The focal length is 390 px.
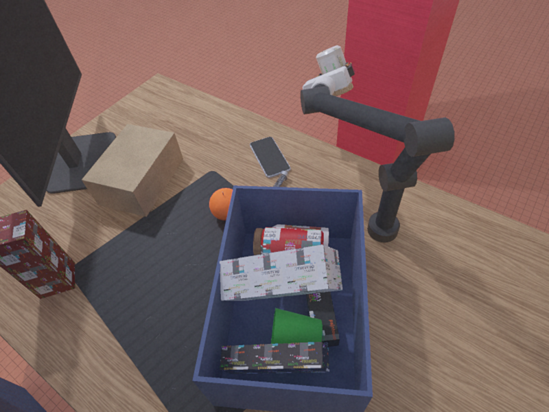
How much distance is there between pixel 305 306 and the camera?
816 mm

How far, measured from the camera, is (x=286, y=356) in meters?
0.630

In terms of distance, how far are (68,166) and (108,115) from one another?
0.240 m

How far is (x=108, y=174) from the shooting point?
95.3 cm

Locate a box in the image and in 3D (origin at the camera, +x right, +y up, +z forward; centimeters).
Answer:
(275, 358), at (0.2, -24.6, 63.4)

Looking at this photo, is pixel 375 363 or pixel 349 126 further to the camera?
pixel 349 126

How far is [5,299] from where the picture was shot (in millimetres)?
875

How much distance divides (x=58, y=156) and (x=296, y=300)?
2.674 ft

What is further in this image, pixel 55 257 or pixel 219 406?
pixel 55 257

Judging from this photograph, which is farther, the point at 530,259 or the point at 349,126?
the point at 349,126

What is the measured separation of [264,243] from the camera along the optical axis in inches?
29.41

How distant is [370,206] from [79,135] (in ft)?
2.926

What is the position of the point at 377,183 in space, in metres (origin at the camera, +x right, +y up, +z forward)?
(0.265, 0.058, 1.016)

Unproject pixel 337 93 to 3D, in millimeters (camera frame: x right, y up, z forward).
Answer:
(182, 323, 1129)

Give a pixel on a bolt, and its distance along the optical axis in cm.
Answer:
(281, 178), 102.1 cm

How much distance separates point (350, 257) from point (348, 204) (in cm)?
13.6

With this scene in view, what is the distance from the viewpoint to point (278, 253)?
25.68 inches

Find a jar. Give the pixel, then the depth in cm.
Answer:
(285, 239), 74.4 cm

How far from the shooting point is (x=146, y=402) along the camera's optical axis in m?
0.726

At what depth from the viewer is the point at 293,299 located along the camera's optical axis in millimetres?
828
